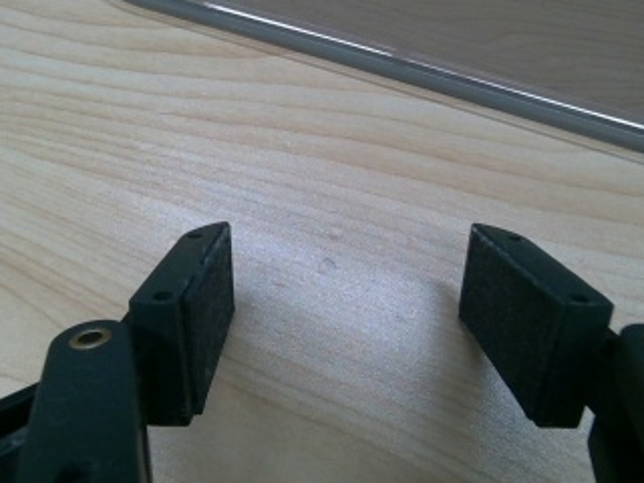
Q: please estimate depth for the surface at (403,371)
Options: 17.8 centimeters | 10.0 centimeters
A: 10.0 centimeters
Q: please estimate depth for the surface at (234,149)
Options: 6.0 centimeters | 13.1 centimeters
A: 13.1 centimeters
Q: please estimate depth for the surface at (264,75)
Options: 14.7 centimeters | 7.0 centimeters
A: 14.7 centimeters
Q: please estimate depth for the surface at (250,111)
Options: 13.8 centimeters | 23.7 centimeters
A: 13.8 centimeters
